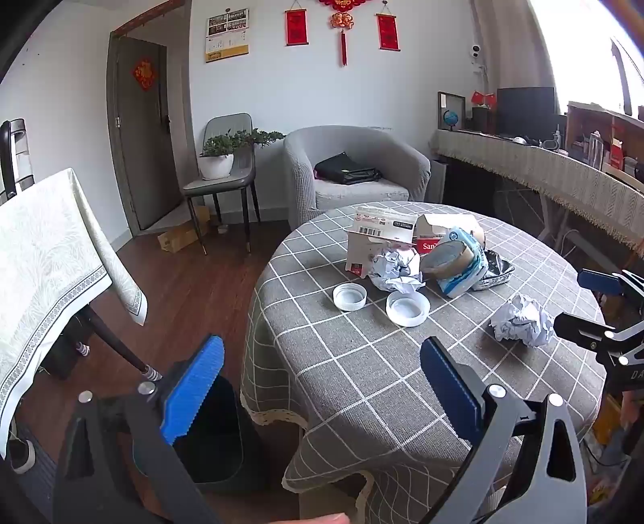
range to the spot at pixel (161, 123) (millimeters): 1921
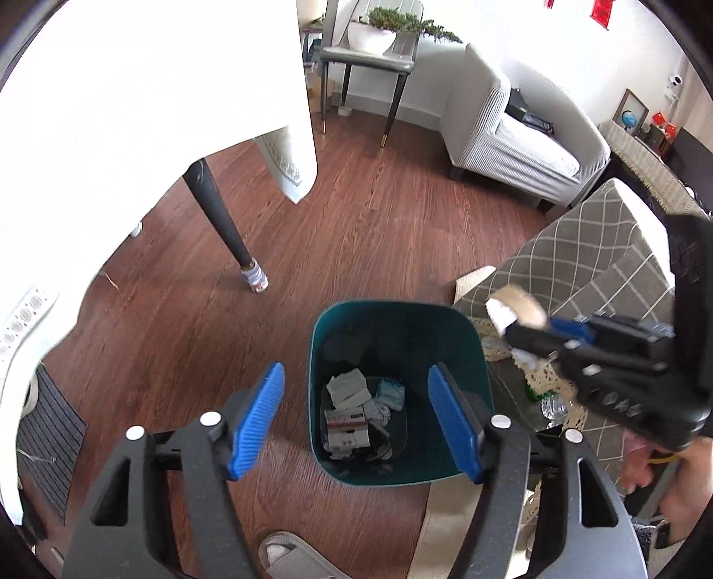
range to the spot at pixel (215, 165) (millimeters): 922
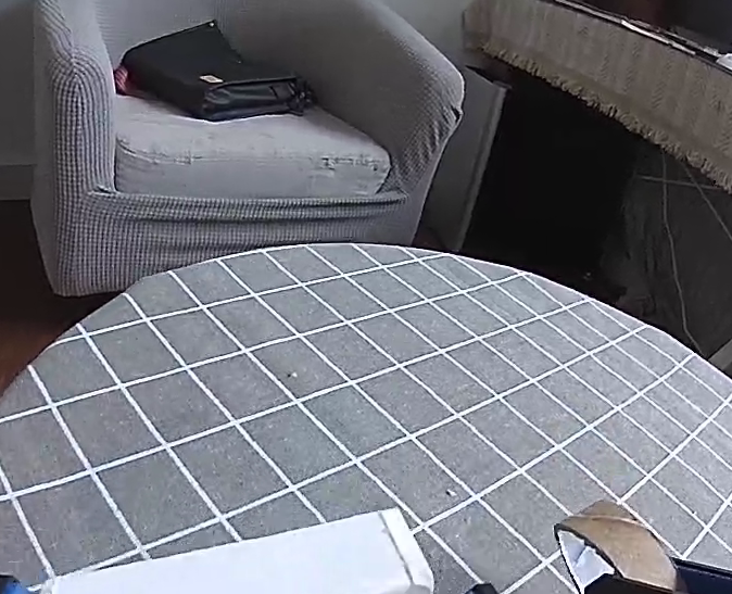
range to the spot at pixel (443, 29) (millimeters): 1664
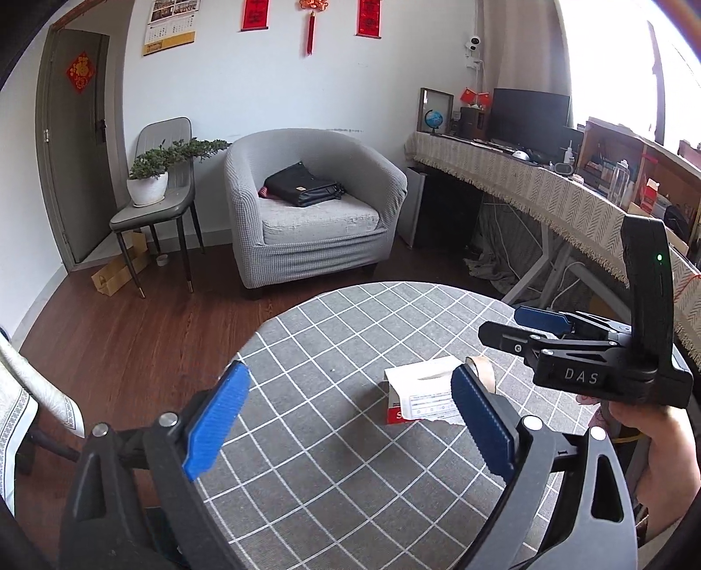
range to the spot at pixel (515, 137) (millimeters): 1126
